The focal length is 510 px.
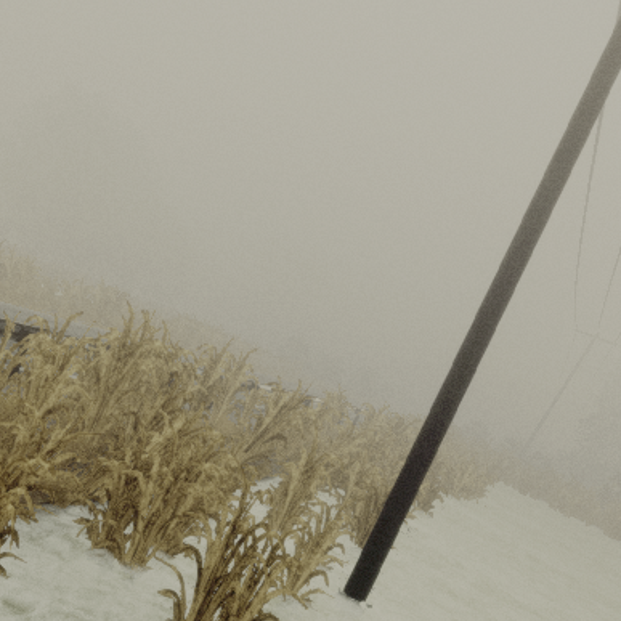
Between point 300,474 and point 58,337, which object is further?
point 300,474

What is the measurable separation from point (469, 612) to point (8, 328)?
347 inches

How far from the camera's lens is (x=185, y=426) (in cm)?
534

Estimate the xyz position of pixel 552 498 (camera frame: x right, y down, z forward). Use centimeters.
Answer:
(1246, 1010, 2830)

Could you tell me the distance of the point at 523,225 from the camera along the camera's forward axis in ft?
21.3

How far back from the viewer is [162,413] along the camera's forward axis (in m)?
5.71

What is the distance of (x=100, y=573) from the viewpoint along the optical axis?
15.0 feet

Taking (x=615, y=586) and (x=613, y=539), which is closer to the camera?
(x=615, y=586)

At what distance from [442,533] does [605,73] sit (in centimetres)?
1165

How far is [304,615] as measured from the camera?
5951mm

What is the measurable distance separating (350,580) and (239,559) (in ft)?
9.19

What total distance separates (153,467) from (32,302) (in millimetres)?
16657

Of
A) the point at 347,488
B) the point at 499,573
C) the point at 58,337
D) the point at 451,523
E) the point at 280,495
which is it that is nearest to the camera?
the point at 58,337

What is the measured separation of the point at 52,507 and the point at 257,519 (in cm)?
414

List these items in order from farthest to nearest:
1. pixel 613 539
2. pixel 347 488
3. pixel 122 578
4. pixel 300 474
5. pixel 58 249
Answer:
pixel 58 249 > pixel 613 539 > pixel 347 488 > pixel 300 474 > pixel 122 578

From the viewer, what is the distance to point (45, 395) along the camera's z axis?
4885 millimetres

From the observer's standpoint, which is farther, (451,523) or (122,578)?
(451,523)

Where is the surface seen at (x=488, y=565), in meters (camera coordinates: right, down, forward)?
(4.35, 6.45, 12.99)

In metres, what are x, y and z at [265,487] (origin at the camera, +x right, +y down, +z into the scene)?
(-0.89, 3.40, 9.45)

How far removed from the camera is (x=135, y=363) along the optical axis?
248 inches
